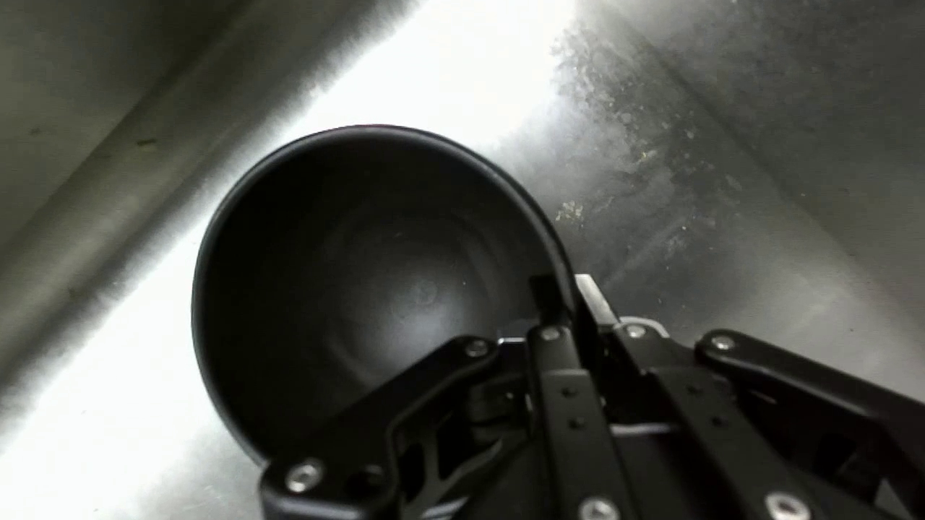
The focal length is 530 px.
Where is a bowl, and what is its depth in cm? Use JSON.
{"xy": [361, 289], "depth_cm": 20.5}
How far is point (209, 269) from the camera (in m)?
0.171
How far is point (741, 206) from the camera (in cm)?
20.6
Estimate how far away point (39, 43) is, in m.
0.148
